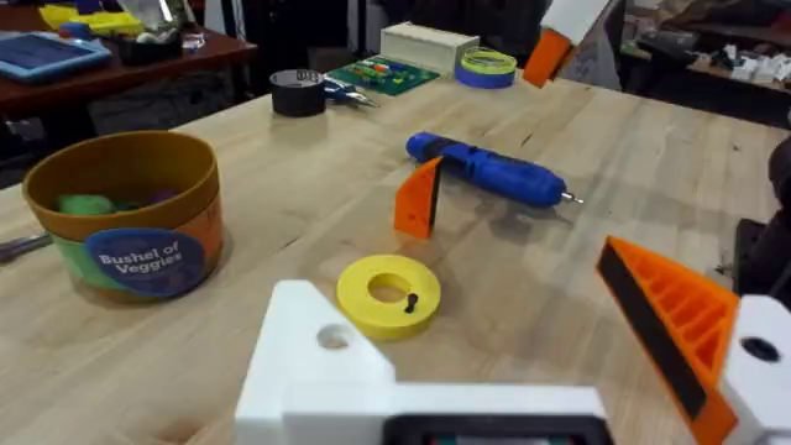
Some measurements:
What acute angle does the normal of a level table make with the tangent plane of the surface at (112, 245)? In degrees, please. approx. 5°
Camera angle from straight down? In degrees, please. approx. 55°
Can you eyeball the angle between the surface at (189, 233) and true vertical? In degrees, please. approx. 6°
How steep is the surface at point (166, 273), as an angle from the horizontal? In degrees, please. approx. 81°
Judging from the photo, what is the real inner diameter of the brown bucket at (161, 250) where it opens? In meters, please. approx. 0.14 meters
